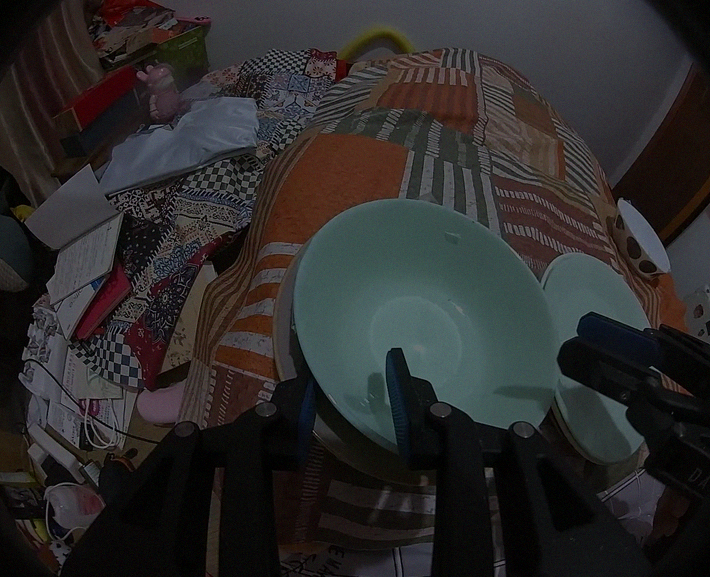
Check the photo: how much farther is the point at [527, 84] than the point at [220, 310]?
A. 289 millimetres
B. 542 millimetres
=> A
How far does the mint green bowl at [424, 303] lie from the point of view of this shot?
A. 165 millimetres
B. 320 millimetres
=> A
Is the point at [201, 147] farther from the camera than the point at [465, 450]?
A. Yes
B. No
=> A
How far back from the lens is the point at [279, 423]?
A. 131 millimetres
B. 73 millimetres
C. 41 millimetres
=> B
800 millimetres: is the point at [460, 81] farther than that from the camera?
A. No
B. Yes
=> A
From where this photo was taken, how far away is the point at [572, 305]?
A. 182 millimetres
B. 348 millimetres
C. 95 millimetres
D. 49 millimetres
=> A
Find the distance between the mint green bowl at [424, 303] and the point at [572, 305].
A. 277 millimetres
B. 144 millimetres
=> B
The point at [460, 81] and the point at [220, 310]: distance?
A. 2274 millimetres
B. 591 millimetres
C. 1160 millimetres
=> B
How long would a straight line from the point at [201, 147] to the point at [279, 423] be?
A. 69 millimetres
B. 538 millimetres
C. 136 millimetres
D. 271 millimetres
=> B
